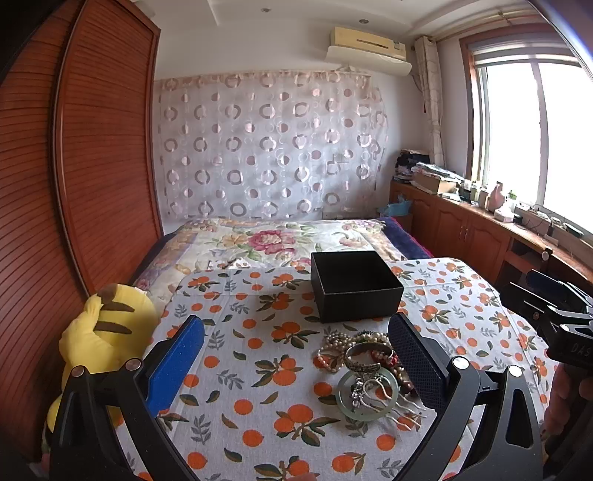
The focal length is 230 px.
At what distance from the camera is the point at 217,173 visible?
2007 millimetres

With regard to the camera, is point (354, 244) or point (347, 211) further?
point (347, 211)

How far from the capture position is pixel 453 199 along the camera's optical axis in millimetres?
1471

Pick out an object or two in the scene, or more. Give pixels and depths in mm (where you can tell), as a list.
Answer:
- box [354,285]: 421 mm
- yellow plush toy [100,333]
- wooden wardrobe [74,167]

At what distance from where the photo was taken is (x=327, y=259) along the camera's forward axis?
42.2cm

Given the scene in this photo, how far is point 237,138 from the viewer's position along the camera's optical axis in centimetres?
189.1

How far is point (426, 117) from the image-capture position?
1834mm

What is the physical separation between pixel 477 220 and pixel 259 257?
1.42 metres

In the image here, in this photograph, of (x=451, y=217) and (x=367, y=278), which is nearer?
(x=367, y=278)

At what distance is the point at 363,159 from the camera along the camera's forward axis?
209.6 cm

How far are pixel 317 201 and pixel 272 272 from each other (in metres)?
1.90

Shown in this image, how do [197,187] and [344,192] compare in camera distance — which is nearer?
[197,187]

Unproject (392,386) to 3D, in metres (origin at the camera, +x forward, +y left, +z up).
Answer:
(0.225, -0.117, -0.163)

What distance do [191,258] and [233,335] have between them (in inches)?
31.50

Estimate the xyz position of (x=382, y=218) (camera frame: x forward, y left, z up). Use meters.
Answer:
(1.599, -0.642, 0.252)

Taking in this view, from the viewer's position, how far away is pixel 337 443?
0.545 feet

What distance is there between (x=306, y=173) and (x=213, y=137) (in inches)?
38.49

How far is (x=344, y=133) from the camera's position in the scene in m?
1.97
